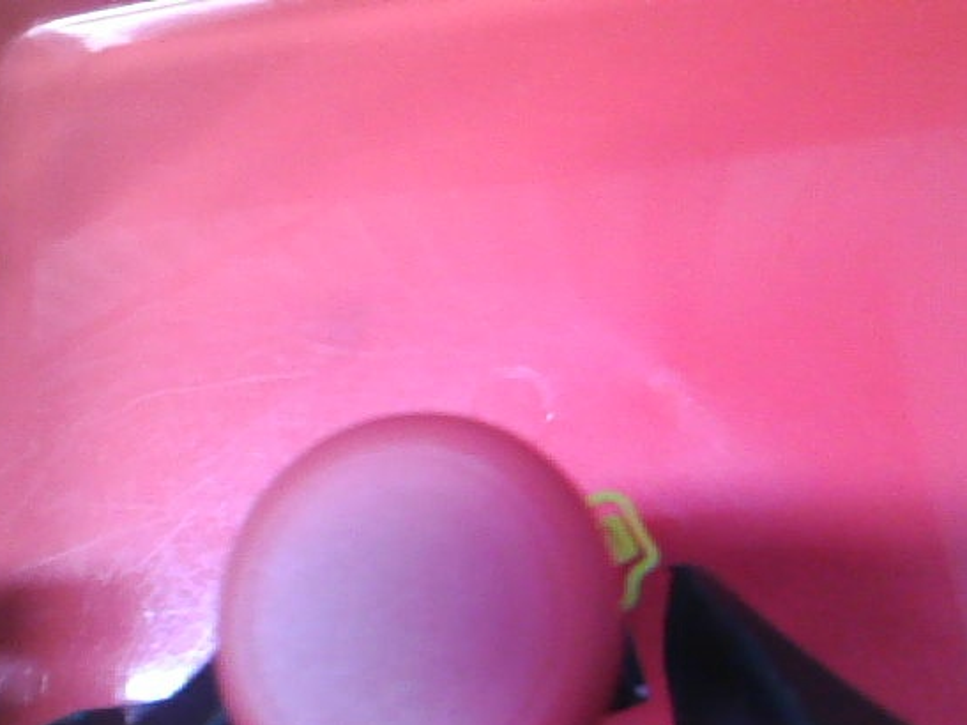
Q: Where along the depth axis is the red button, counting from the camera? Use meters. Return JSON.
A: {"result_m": 0.074}
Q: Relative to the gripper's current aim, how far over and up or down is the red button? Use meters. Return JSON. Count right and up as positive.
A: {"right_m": -0.008, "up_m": 0.027}
